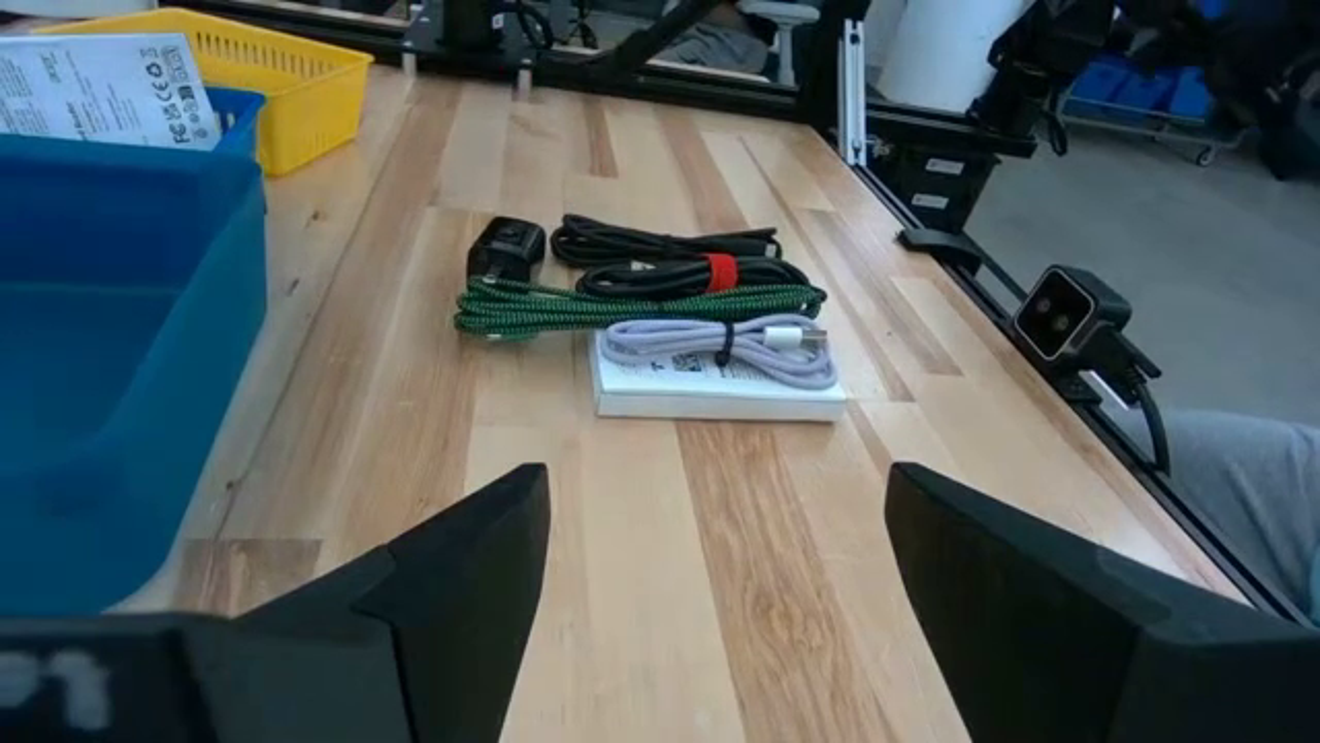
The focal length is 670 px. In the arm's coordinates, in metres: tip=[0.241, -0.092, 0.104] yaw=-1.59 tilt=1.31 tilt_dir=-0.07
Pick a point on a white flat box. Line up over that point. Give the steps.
White flat box: pixel (718, 393)
Spot straight below the gripper: below the image
Error right in the image ~ 0.037 m
Error up in the image ~ 0.182 m
Image right, in the arm's axes = (cos(yaw), sin(yaw)) = (cos(-1.59), sin(-1.59)) = (-0.019, -1.000)
Image up, in the arm's axes = (-sin(yaw), cos(yaw)) = (1.000, -0.019)
Move = error right * image right + error up * image up = 0.037 * (-0.019, -1.000) + 0.182 * (1.000, -0.019) = (0.181, -0.040) m
Goal = tip + move = (0.241, -0.092) + (0.181, -0.040) = (0.422, -0.132) m
Length of the move = sqrt(0.181**2 + (-0.040)**2) = 0.185 m
Lined up before moving (within 0.02 m)? 0.185 >= 0.02, so no
